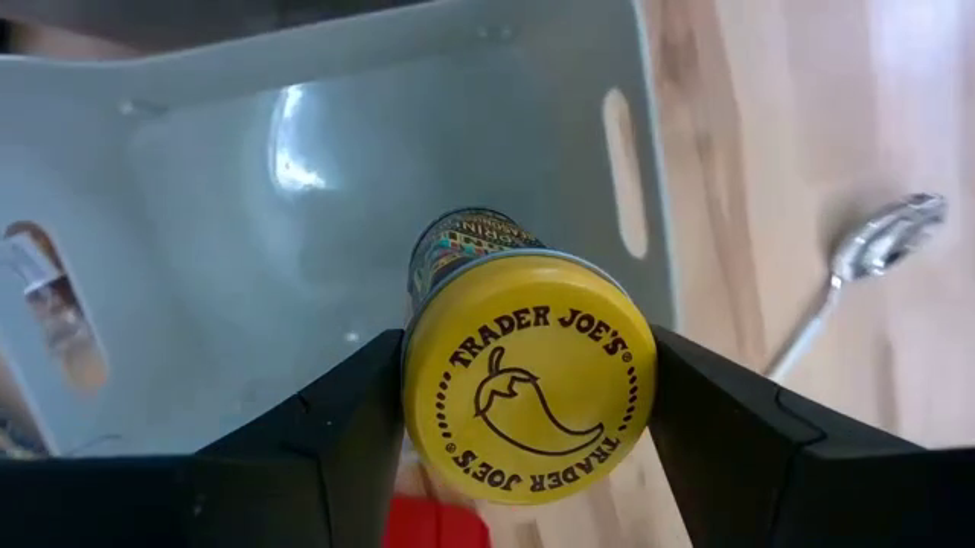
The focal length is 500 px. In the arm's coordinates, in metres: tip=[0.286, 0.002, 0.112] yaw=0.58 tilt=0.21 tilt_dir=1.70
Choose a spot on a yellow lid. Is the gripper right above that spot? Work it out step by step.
Yellow lid: pixel (529, 366)
Where the gripper would land: (532, 353)
Gap right in the picture ≈ -0.004 m
Gap up in the picture ≈ 0.005 m (measured parallel to the ground, though from here the point appears below the landing spot)
Picture right, in the arm's axes = (cos(yaw), sin(yaw)) = (cos(0.58), sin(0.58)) = (0.836, 0.548)
Picture up, in the arm's axes = (-sin(yaw), cos(yaw)) = (-0.548, 0.836)
Move = gap right × picture right + gap up × picture up = -0.004 × (0.836, 0.548) + 0.005 × (-0.548, 0.836) = (-0.006, 0.002) m
Goal = tip + move = (0.286, 0.002) + (-0.006, 0.002) = (0.280, 0.004) m
Distance to move = √((-0.006)² + 0.002²) = 0.006 m
Lined up (within 0.02 m)? 0.006 < 0.02, so yes
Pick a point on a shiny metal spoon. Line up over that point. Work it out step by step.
Shiny metal spoon: pixel (895, 233)
Where the gripper would land: (532, 353)
Gap right in the picture ≈ 0.218 m
Gap up in the picture ≈ 0.012 m
Picture right, in the arm's axes = (cos(yaw), sin(yaw)) = (cos(0.58), sin(0.58)) = (0.836, 0.548)
Picture up, in the arm's axes = (-sin(yaw), cos(yaw)) = (-0.548, 0.836)
Move = gap right × picture right + gap up × picture up = 0.218 × (0.836, 0.548) + 0.012 × (-0.548, 0.836) = (0.176, 0.129) m
Goal = tip + move = (0.286, 0.002) + (0.176, 0.129) = (0.462, 0.131) m
Distance to move = √(0.176² + 0.129²) = 0.218 m
Lined up already (within 0.02 m)? 0.218 ≥ 0.02, so no
